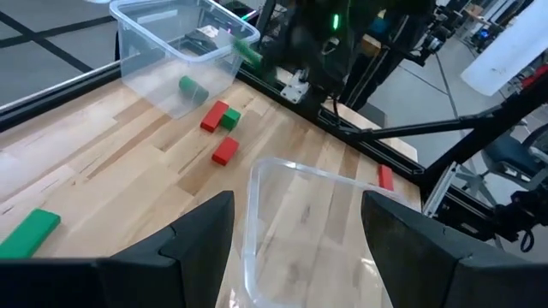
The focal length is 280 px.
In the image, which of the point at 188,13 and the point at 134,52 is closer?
the point at 134,52

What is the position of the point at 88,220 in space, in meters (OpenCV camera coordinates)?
(-0.248, 0.085, 0.364)

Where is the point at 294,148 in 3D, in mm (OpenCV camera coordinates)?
(44, -18, 634)

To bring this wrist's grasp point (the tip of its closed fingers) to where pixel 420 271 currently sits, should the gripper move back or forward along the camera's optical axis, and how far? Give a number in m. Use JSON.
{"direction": "back", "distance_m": 0.038}

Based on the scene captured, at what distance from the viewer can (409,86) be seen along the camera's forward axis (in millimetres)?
3927

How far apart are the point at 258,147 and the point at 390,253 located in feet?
1.67

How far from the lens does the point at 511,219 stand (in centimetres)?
70.5

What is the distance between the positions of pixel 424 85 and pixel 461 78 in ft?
4.03

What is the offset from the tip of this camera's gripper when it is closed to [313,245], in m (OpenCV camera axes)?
(0.055, 0.135, 0.368)

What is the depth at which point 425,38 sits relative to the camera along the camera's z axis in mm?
1442

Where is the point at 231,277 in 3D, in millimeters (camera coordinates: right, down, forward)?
(-62, 170, 388)

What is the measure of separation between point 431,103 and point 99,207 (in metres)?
4.26

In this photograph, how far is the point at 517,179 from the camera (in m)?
2.13

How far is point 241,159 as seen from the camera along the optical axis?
1.792ft

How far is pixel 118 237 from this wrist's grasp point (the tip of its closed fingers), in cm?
34.7

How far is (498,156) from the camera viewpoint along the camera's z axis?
7.106 ft

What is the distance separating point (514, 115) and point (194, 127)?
64.3 cm

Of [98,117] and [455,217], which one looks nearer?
[98,117]

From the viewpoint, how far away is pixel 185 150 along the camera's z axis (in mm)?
507

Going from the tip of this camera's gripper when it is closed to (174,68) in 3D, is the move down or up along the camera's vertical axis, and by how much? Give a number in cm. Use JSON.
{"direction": "up", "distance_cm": 16.5}

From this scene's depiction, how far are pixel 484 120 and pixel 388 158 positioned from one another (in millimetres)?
223

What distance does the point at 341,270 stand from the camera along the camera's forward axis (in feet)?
1.53

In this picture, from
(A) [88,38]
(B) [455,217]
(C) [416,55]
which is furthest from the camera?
(A) [88,38]

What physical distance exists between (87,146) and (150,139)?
0.09m

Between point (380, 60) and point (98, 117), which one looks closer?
point (98, 117)

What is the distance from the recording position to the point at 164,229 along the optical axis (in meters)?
0.07

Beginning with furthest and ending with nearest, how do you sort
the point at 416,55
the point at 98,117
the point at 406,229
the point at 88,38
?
the point at 88,38, the point at 416,55, the point at 98,117, the point at 406,229
